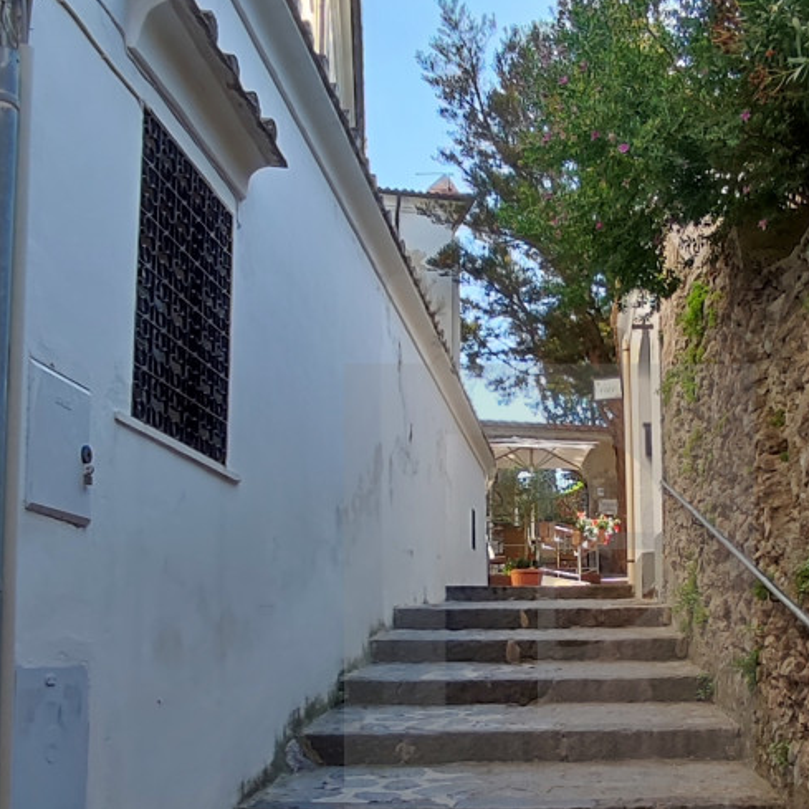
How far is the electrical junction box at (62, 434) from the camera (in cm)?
222.9
